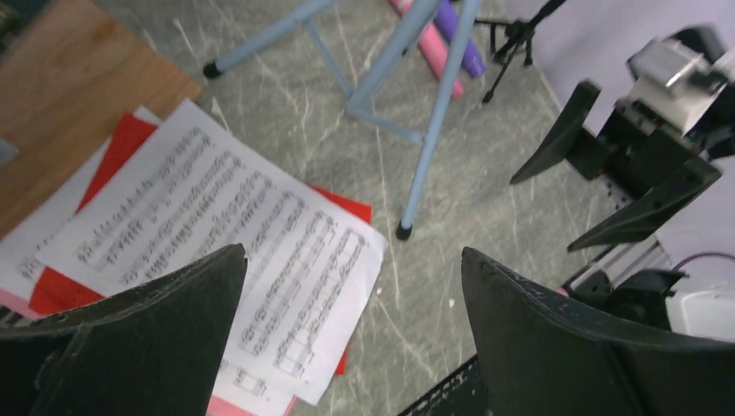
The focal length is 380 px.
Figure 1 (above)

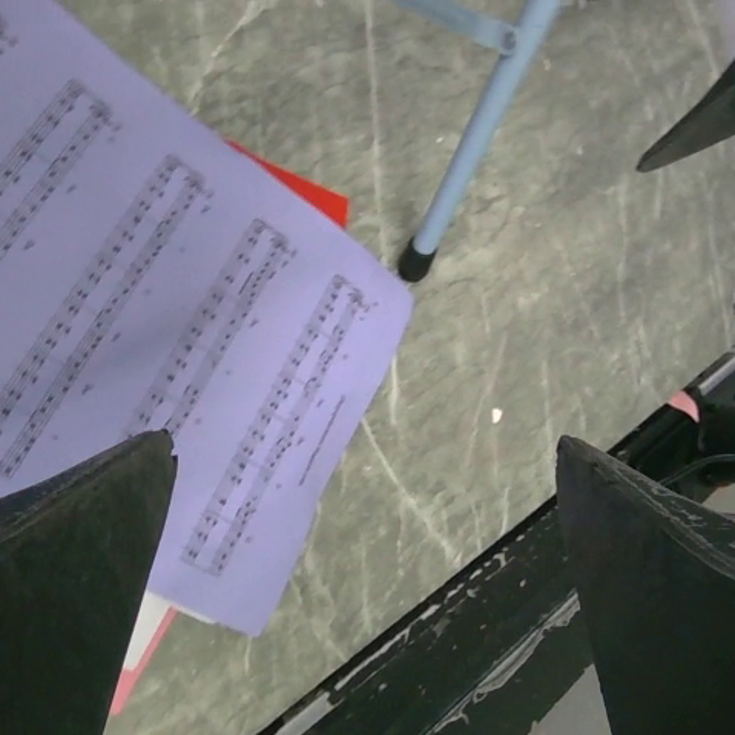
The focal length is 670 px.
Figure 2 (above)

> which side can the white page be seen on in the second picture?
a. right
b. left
b. left
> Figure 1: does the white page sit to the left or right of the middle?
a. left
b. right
a. left
